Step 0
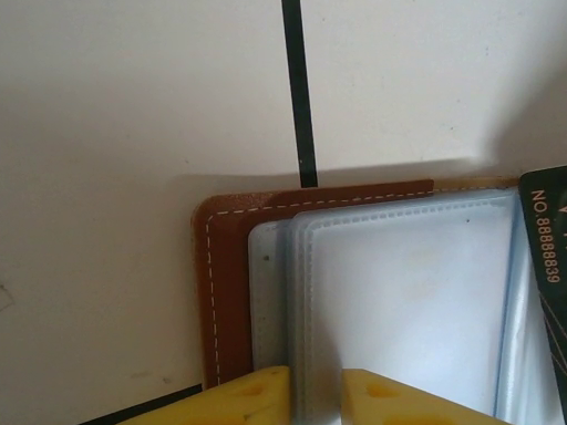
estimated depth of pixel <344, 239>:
3.4 inches.
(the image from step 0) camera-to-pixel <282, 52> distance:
3.4 inches.
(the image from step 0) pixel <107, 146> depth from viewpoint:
3.1 inches.
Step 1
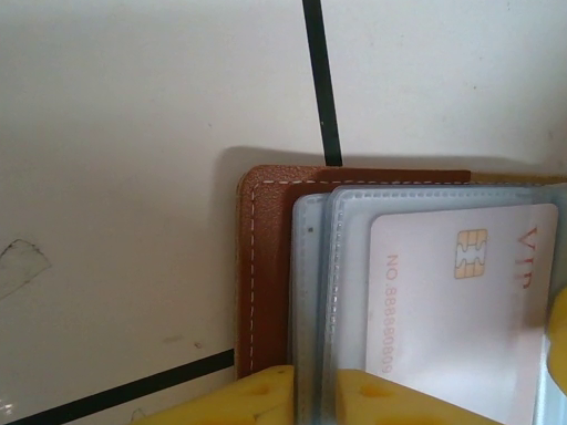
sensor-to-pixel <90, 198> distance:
3.2 inches.
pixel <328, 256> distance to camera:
3.4 inches.
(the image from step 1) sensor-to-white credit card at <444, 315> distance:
3.8 inches.
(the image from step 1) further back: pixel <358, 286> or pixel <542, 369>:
Pixel <542, 369>.
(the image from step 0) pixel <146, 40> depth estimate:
3.1 inches.
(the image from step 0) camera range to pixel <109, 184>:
3.2 inches.
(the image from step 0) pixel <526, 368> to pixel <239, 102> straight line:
3.9 inches.
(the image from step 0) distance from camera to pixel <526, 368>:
4.4 inches.
